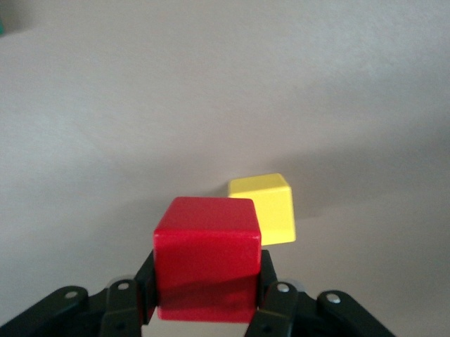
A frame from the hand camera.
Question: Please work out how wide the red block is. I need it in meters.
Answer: About 0.049 m across.

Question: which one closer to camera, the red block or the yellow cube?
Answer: The red block, it seems.

